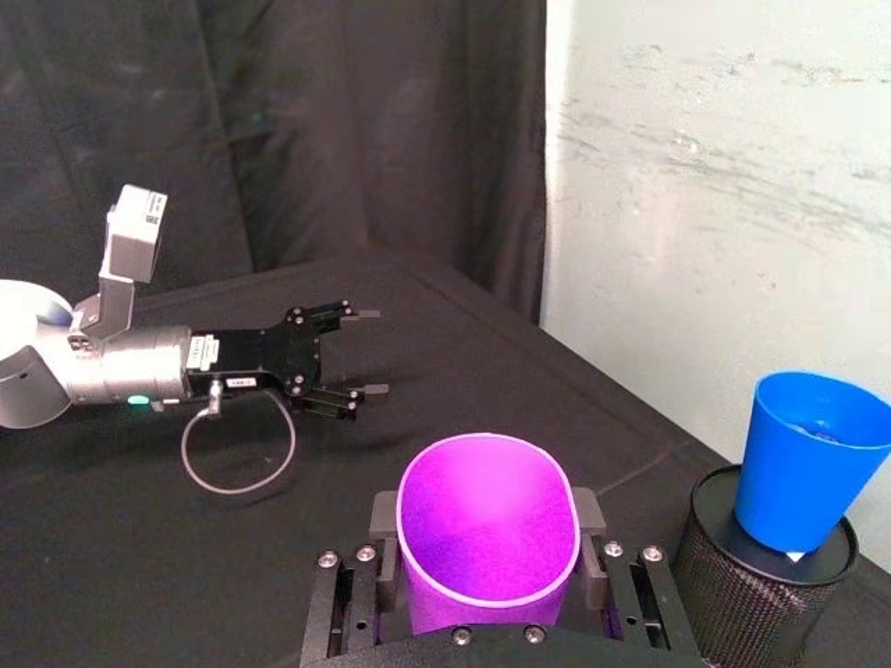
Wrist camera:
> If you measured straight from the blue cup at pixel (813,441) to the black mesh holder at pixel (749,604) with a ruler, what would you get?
10.7 centimeters.
